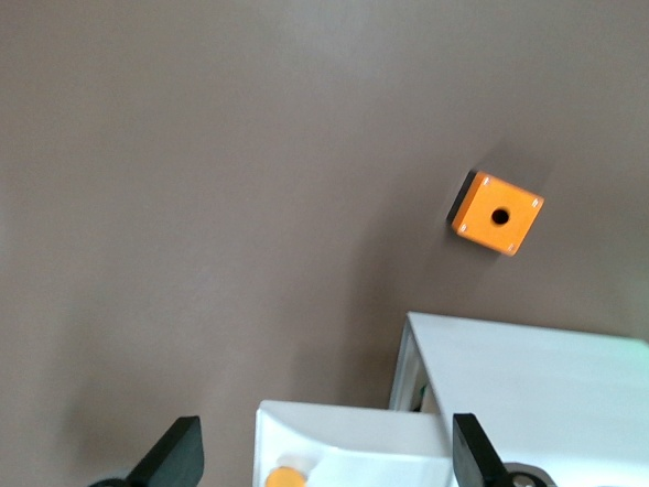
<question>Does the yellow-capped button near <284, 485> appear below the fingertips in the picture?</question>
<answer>yes</answer>
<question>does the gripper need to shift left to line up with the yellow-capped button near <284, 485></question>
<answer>yes</answer>
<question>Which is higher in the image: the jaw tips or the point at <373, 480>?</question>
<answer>the jaw tips</answer>
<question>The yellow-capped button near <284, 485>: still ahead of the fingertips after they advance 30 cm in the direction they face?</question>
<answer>no</answer>
